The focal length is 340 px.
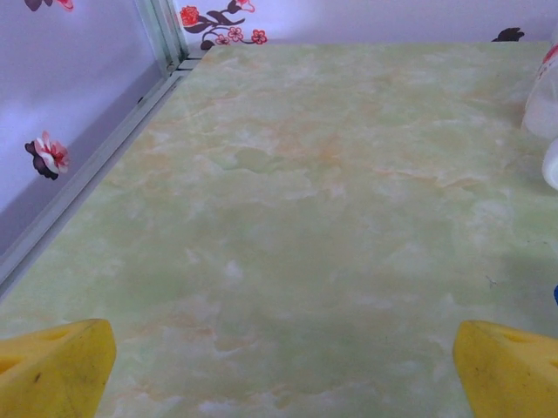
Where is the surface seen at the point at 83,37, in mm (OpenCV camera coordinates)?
(-197, -173, 342)

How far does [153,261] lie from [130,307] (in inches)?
1.21

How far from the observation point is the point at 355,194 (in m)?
0.23

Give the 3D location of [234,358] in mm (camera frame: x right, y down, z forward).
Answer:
(-22, 72, 164)

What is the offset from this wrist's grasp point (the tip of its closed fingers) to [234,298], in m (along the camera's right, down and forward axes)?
(-0.025, 0.019, 0.091)

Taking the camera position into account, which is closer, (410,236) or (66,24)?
(410,236)

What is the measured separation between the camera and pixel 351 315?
0.17 meters

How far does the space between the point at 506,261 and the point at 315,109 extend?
0.627ft

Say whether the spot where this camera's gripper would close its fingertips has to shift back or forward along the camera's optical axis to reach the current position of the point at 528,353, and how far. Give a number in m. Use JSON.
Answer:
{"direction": "back", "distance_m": 0.025}

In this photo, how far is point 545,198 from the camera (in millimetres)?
208

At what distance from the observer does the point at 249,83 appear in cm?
35.0

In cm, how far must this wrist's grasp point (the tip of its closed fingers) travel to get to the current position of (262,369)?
7.9

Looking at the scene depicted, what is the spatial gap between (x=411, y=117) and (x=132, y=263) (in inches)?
9.33

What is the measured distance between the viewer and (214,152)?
276 millimetres

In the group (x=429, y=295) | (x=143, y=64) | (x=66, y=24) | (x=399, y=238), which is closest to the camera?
(x=429, y=295)

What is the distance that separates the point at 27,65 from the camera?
292 mm

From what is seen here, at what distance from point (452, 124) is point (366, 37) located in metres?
0.20

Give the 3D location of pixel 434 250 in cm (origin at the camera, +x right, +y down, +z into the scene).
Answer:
(8.8, 2.3, 19.2)

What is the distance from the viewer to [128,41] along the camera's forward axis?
0.40m

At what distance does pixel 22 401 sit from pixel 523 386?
0.320ft

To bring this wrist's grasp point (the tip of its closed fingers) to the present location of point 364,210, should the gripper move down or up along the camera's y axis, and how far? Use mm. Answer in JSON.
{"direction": "up", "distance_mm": 29}

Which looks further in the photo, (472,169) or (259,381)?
(472,169)

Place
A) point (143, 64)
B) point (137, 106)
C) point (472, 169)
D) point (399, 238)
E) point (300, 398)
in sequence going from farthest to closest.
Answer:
point (143, 64)
point (137, 106)
point (472, 169)
point (399, 238)
point (300, 398)

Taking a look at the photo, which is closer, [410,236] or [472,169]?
[410,236]

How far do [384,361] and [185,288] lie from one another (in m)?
0.11

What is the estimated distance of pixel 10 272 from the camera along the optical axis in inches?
9.10

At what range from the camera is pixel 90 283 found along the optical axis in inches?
8.01
